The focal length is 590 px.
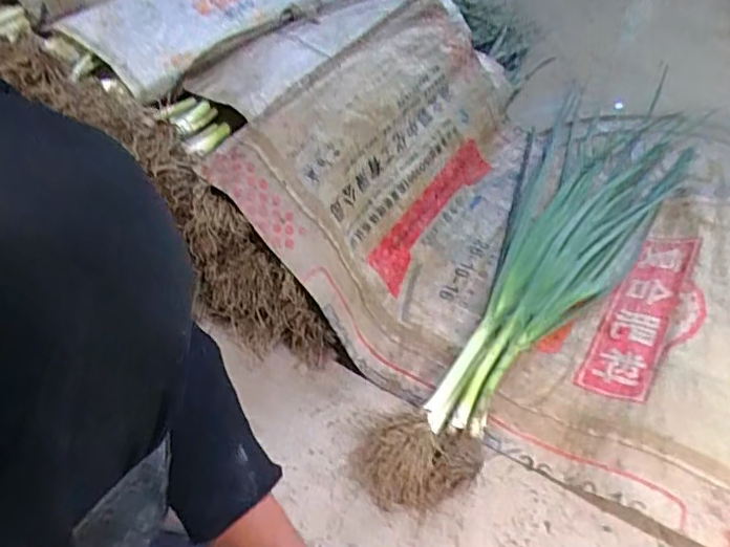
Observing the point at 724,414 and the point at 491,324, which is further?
the point at 491,324

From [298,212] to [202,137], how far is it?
0.151 metres

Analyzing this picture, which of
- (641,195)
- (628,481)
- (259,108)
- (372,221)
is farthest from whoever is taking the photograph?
(641,195)

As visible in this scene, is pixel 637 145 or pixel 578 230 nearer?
pixel 578 230

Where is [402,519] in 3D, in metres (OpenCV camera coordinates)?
(0.042, 0.276, 0.661)

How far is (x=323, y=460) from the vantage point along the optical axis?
0.701m

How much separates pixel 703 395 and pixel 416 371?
1.131ft

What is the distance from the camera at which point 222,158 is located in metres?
0.701

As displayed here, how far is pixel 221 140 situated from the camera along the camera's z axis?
72.2 cm

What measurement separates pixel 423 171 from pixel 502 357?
1.096ft

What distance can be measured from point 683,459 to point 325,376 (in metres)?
0.429

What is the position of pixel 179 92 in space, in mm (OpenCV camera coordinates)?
(-247, -242, 788)

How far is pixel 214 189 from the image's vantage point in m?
0.679

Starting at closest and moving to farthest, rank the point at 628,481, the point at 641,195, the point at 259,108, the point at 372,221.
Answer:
the point at 628,481 < the point at 259,108 < the point at 372,221 < the point at 641,195

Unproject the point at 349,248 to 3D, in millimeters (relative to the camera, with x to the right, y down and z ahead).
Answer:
(-20, -33, 785)

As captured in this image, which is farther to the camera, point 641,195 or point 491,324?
point 641,195

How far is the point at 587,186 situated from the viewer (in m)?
1.002

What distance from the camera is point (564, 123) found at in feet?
3.768

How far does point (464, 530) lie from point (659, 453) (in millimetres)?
239

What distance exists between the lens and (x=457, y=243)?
3.039ft

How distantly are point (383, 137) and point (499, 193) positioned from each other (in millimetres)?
249

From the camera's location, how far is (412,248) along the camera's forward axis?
2.911ft

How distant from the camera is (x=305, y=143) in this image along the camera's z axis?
2.482 feet
